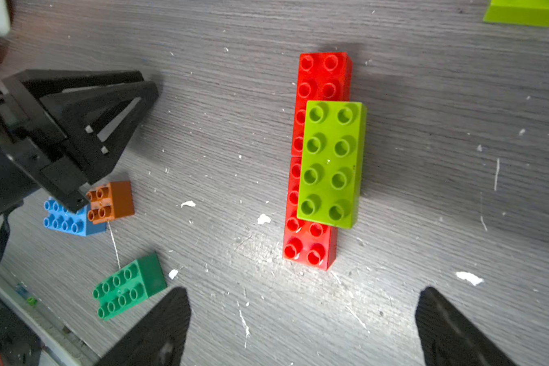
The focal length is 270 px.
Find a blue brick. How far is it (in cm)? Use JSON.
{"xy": [68, 222], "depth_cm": 27.1}
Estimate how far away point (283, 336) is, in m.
0.200
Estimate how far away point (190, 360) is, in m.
0.081
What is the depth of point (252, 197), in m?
0.214
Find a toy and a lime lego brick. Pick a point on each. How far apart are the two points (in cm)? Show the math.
Toy: at (136, 283), depth ≈ 23.6 cm
Lime lego brick: at (334, 134), depth ≈ 15.0 cm
Offset across the image ≈ 20.0 cm
Depth offset = 23.6 - 15.0 = 8.6 cm
Total distance = √(offset across the image² + depth offset²) = √(20.0² + 8.6²) = 21.8 cm
